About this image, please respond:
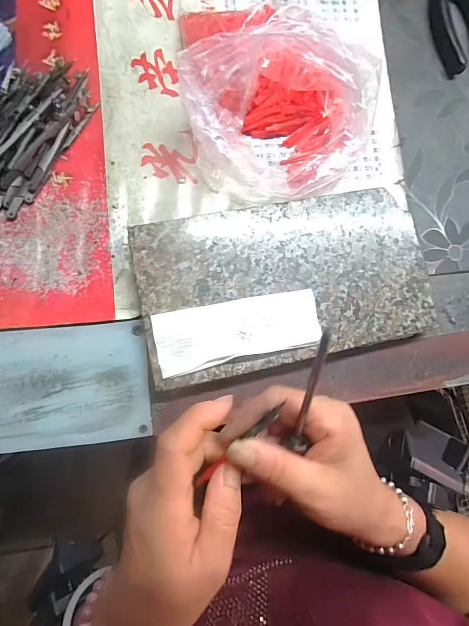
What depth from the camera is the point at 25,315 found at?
0.27 meters

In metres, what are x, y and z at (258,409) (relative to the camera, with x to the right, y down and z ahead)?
(0.014, 0.058, 0.199)

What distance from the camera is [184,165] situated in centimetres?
30.4

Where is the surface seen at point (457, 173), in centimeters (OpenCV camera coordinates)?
(22.0, -13.7, 33.4)

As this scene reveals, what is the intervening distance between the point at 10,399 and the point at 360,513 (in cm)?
26.2

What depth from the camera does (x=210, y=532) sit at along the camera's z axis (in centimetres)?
18.1

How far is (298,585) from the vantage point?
250mm

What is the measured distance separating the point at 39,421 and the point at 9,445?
0.03 meters

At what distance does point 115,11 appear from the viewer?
0.31 m

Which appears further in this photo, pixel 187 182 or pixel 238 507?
pixel 187 182

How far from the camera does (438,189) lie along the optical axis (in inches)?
13.01

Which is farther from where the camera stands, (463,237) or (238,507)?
(463,237)

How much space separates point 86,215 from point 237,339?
0.553 feet

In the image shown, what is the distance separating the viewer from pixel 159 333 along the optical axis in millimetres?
256

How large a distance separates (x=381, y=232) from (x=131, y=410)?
259 mm

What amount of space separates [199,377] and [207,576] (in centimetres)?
12.4

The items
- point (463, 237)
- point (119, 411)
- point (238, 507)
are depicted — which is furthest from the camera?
point (463, 237)

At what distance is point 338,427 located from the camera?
196 millimetres

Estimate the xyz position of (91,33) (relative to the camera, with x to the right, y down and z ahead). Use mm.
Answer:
(-130, -252, 308)

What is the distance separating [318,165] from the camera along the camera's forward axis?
28.9 cm

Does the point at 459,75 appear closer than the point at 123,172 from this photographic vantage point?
No

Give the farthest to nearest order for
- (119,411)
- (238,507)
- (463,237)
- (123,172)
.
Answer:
(463,237), (123,172), (119,411), (238,507)

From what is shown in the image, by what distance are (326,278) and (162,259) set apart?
136 mm
